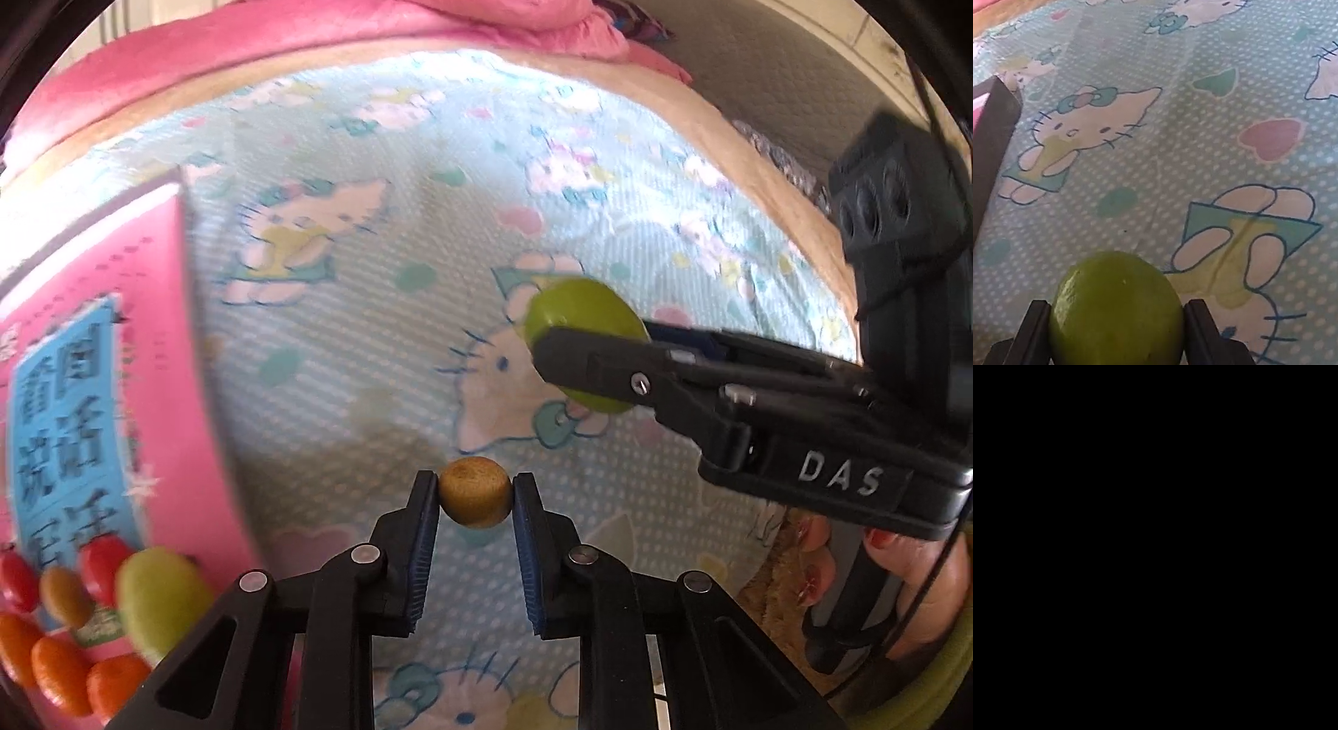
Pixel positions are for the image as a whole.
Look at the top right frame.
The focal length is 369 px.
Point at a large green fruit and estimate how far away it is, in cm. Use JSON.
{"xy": [1117, 331], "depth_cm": 9.8}
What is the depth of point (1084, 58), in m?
0.318
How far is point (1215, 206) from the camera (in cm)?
17.5
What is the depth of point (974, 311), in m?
0.206
